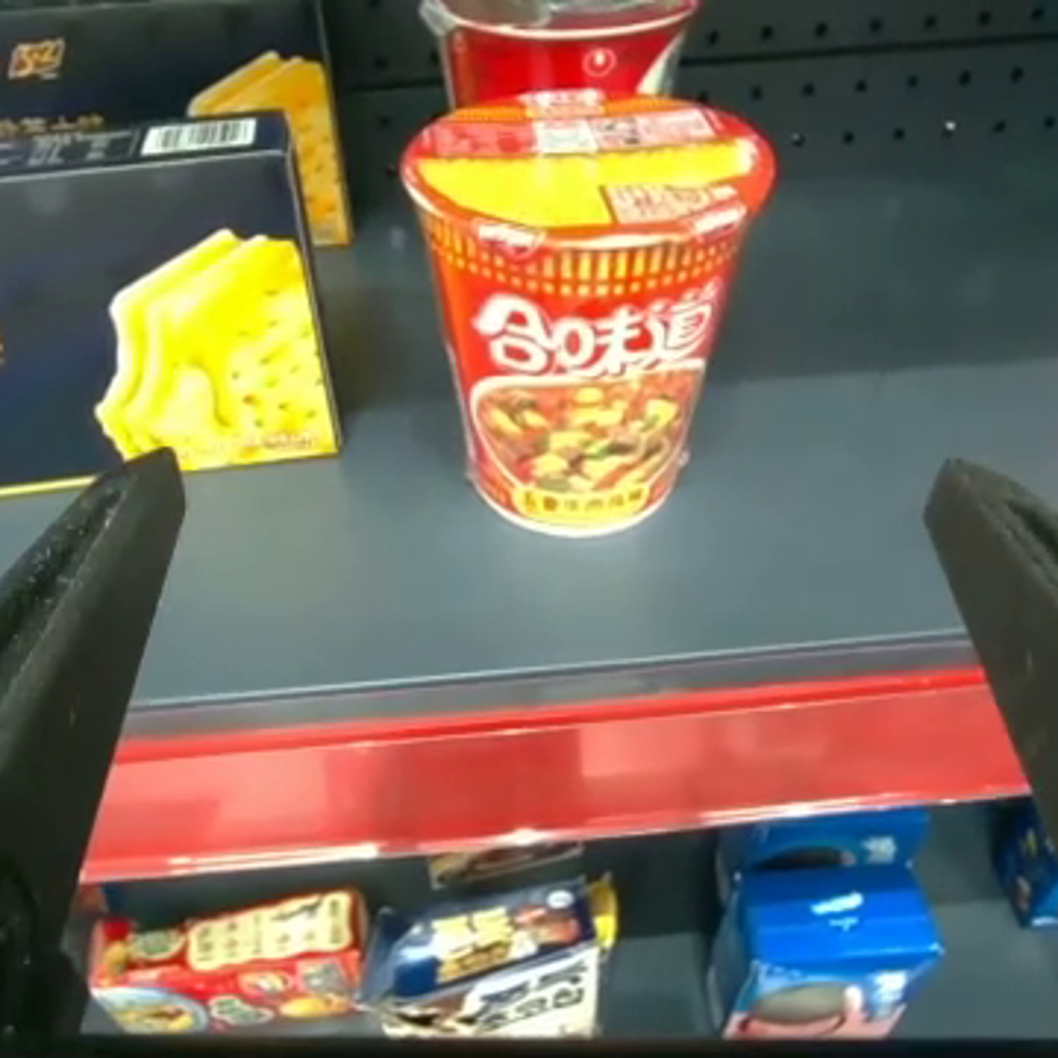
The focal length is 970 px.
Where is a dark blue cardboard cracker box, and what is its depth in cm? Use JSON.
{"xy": [24, 304], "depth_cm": 27.4}
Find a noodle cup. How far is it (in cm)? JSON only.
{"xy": [586, 195], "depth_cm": 23.1}
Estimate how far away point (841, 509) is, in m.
0.31
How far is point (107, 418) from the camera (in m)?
0.30
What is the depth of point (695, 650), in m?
0.27
